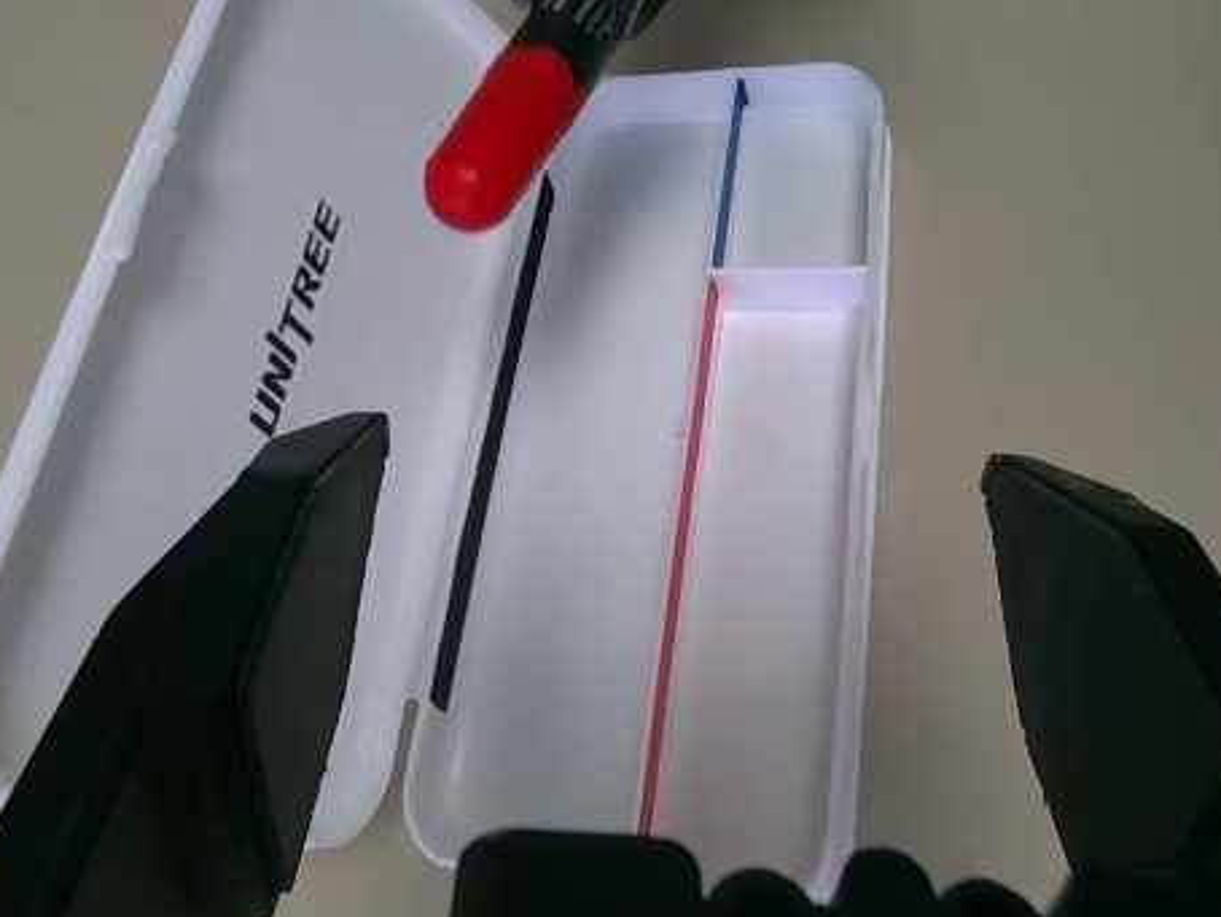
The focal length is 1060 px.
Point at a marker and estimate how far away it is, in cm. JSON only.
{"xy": [528, 98], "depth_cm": 18.0}
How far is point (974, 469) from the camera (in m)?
0.223
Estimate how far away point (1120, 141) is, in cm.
24.8
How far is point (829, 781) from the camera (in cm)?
20.0
